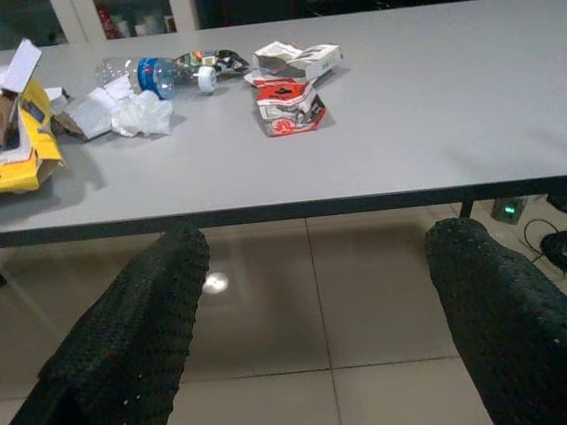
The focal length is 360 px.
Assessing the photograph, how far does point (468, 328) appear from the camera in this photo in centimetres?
7.8

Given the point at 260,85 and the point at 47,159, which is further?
the point at 260,85

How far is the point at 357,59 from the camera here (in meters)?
0.524

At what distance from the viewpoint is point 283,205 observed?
0.894ft

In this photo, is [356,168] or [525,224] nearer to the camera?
[356,168]

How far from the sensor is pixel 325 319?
39.30 inches

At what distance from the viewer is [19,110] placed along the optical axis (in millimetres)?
319

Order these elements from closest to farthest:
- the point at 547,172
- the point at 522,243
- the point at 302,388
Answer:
1. the point at 547,172
2. the point at 302,388
3. the point at 522,243

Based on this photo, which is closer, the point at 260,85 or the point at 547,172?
the point at 547,172

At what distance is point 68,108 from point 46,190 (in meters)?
0.128

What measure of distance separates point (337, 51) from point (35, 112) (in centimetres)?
34.5

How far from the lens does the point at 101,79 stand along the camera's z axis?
1.488 feet

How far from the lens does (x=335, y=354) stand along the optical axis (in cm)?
91.4

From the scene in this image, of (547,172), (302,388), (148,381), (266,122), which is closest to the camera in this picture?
(148,381)

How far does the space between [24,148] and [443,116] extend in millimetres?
391

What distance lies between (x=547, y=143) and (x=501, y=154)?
4.4 centimetres

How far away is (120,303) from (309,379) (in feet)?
2.940

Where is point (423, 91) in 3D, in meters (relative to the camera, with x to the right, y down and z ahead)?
(0.158, -0.138, 0.410)

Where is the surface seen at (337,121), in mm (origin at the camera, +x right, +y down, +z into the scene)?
(55, -93, 368)

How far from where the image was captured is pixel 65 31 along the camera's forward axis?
1152 millimetres

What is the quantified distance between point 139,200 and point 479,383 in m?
0.273

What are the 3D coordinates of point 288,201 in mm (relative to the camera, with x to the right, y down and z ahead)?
(3, -8, 273)

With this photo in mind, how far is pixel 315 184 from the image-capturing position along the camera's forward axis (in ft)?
0.944
